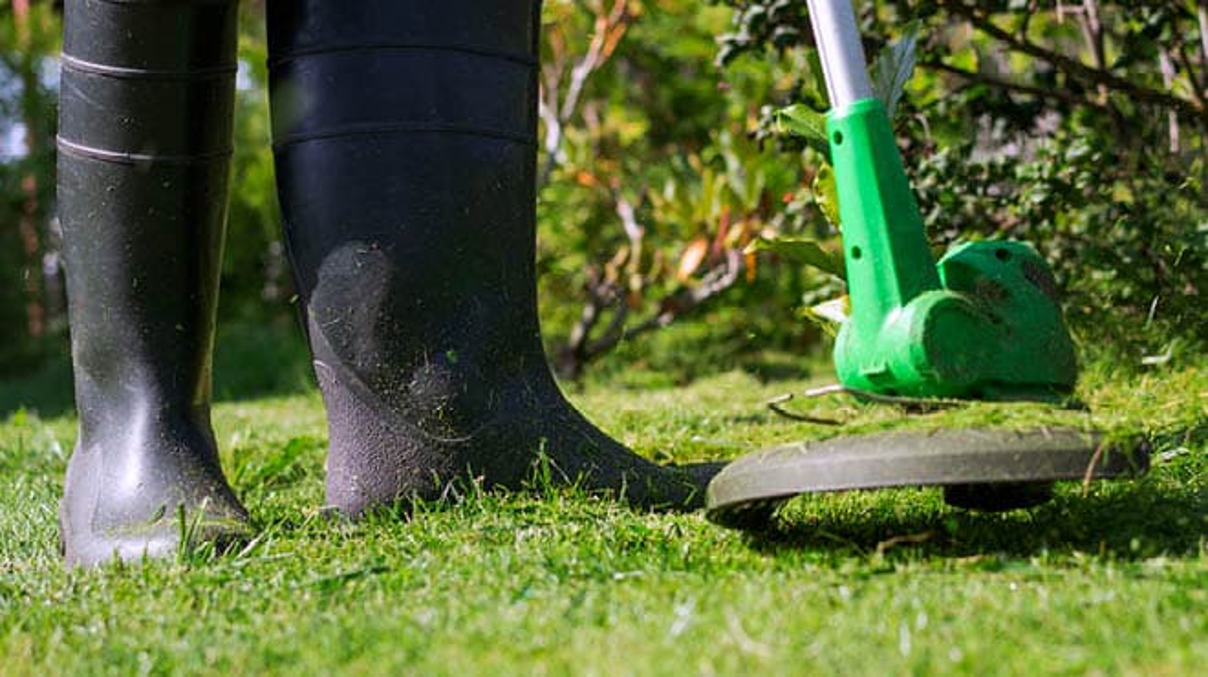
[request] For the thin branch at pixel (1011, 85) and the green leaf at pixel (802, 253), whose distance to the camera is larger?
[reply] The thin branch
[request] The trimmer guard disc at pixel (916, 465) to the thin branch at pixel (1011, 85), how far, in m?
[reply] 0.91 metres
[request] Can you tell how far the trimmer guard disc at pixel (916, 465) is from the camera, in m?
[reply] 1.16 metres
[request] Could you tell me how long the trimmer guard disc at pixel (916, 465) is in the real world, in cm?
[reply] 25 centimetres
